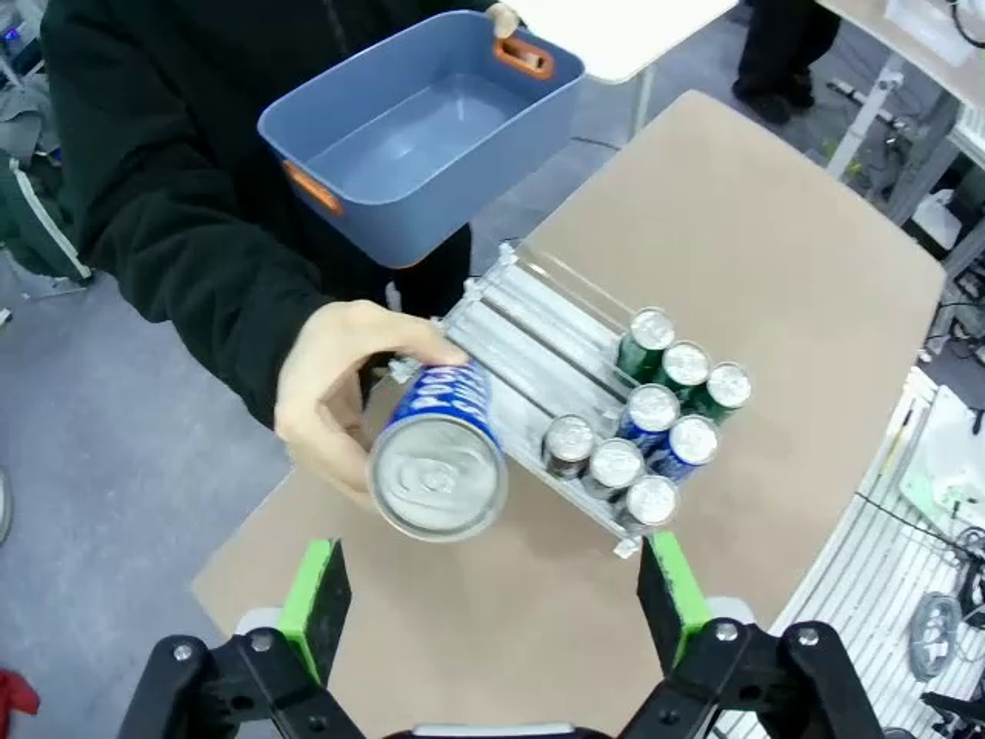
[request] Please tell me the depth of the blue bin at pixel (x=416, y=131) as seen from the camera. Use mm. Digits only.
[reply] 556
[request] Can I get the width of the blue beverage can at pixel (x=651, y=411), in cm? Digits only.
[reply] 4.9
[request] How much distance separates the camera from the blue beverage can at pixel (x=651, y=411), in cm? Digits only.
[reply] 54.9
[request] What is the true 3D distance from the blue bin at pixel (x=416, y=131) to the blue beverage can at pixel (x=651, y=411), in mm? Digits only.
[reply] 387
